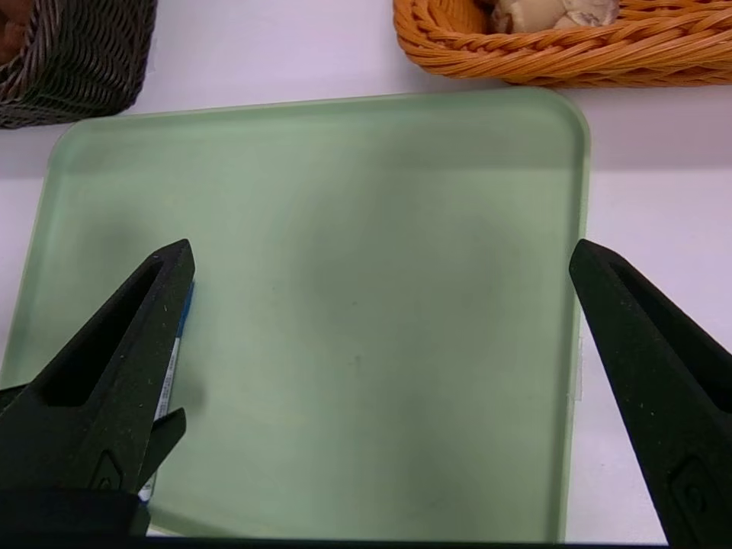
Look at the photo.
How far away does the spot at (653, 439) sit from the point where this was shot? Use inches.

3.7 in

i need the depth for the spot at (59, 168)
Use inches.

15.2 in

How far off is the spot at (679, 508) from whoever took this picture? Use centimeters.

8.5 cm

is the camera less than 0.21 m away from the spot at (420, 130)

No

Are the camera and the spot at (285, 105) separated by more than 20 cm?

Yes

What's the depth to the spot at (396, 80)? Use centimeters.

31.8 cm

